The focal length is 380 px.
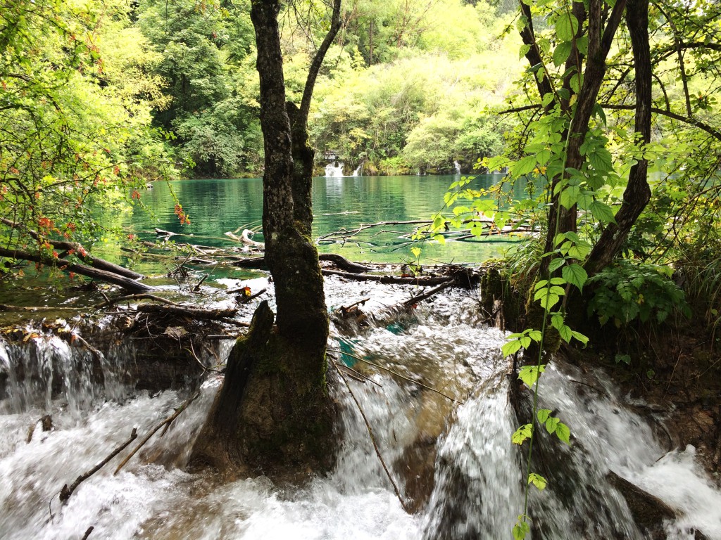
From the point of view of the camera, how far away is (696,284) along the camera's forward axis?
3.30 meters

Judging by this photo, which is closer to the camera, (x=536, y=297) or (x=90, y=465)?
(x=536, y=297)

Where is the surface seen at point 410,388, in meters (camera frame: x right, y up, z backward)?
(0.46, -1.10, -3.52)

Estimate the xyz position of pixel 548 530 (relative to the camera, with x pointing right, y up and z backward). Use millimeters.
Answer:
(1191, -1656, -2422)

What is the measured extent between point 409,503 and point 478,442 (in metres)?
0.69

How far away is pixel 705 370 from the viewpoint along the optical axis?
3051 mm

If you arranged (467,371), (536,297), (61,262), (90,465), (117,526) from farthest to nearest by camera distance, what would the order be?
(61,262) → (467,371) → (90,465) → (117,526) → (536,297)

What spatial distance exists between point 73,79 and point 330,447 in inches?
378

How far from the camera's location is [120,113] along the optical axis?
1304 centimetres

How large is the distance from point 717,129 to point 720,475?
2.78m

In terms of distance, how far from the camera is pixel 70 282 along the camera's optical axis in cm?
550

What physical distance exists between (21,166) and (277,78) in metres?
3.89

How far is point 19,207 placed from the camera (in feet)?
13.5

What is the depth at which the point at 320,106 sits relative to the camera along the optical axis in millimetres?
40000

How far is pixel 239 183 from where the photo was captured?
34.0 m

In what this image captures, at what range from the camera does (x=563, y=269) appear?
139 cm

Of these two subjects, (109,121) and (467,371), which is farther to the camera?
(109,121)

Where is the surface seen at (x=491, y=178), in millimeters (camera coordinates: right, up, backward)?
(11543, 8015, -33531)

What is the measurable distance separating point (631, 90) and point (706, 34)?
675 millimetres

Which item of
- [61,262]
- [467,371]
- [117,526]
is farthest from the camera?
[61,262]

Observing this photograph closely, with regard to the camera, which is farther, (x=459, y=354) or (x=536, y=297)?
(x=459, y=354)

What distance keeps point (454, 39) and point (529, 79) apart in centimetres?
6040

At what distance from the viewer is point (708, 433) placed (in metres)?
2.90
